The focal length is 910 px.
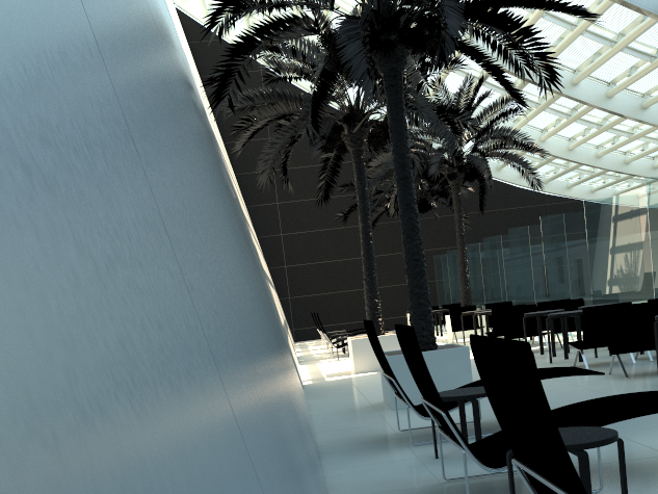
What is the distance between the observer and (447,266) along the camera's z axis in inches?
1325

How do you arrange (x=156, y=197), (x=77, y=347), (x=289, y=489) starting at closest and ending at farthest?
(x=77, y=347) < (x=156, y=197) < (x=289, y=489)

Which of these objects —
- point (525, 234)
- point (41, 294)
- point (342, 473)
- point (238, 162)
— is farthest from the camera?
point (238, 162)

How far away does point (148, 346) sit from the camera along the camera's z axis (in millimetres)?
1116

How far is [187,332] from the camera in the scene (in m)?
1.58

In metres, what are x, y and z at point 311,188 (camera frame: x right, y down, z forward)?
(-0.67, -2.18, 36.15)

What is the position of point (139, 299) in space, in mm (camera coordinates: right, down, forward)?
(-247, 69, 1195)

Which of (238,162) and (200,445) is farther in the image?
(238,162)

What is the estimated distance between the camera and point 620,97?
23.9 m

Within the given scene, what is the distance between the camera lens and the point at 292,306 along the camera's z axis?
117ft

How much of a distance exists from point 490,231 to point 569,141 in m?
7.07

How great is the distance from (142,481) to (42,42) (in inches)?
25.1

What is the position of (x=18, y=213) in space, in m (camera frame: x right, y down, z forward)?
(-0.25, -0.02, 0.75)

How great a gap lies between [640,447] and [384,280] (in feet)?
96.5

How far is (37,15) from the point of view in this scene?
1256mm

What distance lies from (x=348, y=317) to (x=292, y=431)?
31.6 m

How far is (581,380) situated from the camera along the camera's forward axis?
11.4 meters

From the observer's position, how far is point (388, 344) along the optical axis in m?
16.7

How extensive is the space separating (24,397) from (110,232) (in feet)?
1.99

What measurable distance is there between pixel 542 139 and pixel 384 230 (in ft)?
27.3

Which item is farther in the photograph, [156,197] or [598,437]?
[598,437]

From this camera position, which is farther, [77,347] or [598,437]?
[598,437]

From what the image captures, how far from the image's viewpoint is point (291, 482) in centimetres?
288
